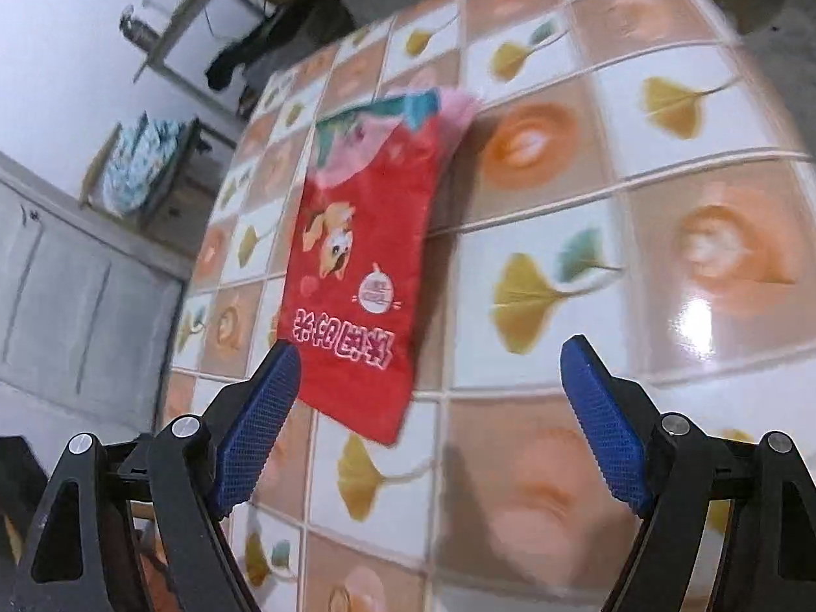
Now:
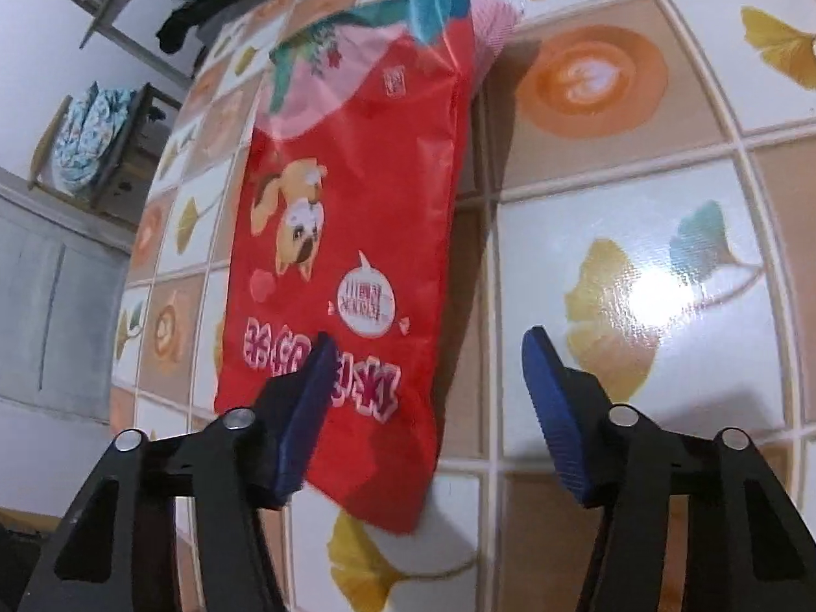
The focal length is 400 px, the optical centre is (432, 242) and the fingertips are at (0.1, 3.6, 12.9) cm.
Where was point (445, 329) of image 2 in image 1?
[421, 308]
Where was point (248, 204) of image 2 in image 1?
[301, 230]
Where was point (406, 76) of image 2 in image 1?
[402, 151]
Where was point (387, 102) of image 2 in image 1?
[391, 167]
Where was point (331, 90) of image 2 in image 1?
[358, 157]
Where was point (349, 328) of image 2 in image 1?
[365, 310]
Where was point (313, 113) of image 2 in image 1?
[346, 171]
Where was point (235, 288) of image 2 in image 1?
[289, 289]
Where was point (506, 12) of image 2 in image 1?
[472, 102]
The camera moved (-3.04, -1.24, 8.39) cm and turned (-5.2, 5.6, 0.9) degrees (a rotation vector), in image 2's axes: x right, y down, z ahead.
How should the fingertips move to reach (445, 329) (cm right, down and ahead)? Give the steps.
In image 1: (421, 308)
Lens distortion: small
Corrected for the turn = (421, 308) rotated by (5.2, -5.6, -0.9) degrees = (383, 272)
Shift in x = 383 - 445 = -62 px
Pixels from centre = 383 - 432 = -49 px
Depth = (focal length * move right - pixels from centre * move ahead) / shift = (400 * (-3.04) - (-49) * 8.39) / (-62) = (-1216 - (-411.11)) / (-62) = -804.89 / (-62) = 13.0 cm
Right of the camera = (x - centre x) * depth / focal length = (445 - 432) * 13.0 / 400 = 0.4 cm
Down from the camera = (y - centre y) * depth / focal length = (329 - 242) * 13.0 / 400 = 2.8 cm
Offset = (right, down, depth) - fingertips = (0.4, 2.8, 13.0) - (0.1, 3.6, 12.9) = (0.3, -0.8, 0.1) cm
If I closed now, would that point be between the fingertips? yes
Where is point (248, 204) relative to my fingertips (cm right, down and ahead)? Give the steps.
In image 1: (301, 230)
Lens distortion: small
Corrected for the turn = (301, 230) rotated by (5.2, -5.6, -0.9) degrees = (255, 195)
Shift in y = 195 - 204 = -9 px, too small to triangulate
Depth by eye: about 18.8 cm
Right of the camera: about -9.4 cm
Down from the camera: about -1.9 cm
Offset = (right, down, depth) - fingertips = (-9.4, -1.9, 18.8) - (0.1, 3.6, 12.9) = (-9.5, -5.5, 5.9) cm
If I closed now, would that point be between the fingertips? no
